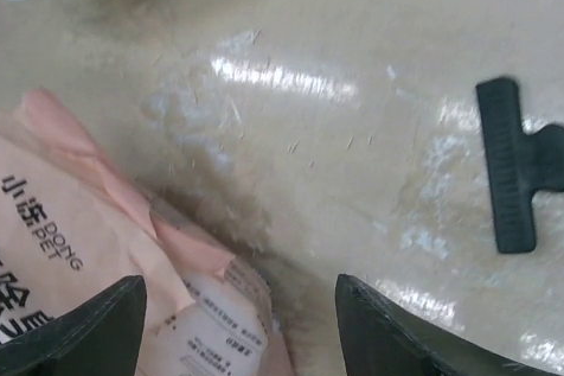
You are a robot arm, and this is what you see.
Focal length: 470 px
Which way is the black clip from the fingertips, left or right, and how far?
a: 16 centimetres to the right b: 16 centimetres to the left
a: 16 centimetres to the right
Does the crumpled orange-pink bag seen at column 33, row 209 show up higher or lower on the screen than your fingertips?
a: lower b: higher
b: higher
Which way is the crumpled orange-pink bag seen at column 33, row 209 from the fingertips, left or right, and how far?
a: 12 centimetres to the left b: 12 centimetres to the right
a: 12 centimetres to the left
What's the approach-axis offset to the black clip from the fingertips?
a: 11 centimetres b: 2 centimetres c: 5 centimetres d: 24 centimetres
a: 11 centimetres
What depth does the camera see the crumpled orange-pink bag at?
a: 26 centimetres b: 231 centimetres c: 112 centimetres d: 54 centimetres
a: 26 centimetres
